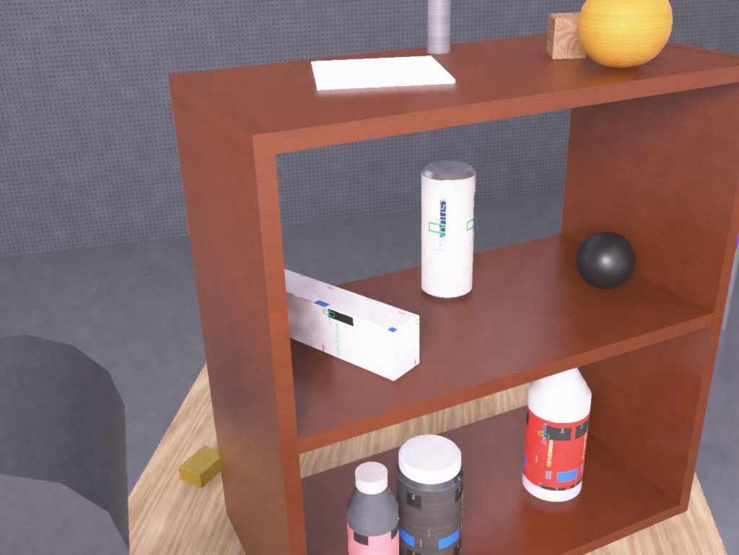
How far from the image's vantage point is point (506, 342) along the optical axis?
2.398 ft

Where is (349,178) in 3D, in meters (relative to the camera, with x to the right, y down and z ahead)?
(-0.094, -0.471, 3.752)

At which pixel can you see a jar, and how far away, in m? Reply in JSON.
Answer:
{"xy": [429, 496], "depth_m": 0.742}

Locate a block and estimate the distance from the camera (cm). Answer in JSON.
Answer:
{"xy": [563, 37], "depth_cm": 70.0}

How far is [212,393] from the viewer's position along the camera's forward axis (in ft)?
2.702

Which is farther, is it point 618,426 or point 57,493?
point 618,426

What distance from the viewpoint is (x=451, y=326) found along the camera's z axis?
762 millimetres

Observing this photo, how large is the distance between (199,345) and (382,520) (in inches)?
82.96

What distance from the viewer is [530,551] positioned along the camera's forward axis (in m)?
0.818

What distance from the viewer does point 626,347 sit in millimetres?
735

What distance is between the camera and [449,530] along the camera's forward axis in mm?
767

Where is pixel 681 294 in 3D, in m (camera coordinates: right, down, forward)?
(0.318, 0.017, 0.806)

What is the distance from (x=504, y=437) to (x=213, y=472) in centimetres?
36.1

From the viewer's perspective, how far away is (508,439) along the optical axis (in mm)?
990

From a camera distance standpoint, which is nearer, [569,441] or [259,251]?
[259,251]

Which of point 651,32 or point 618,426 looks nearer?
point 651,32

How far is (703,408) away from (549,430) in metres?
0.159

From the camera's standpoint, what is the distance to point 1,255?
3.504 metres

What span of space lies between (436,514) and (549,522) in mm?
172
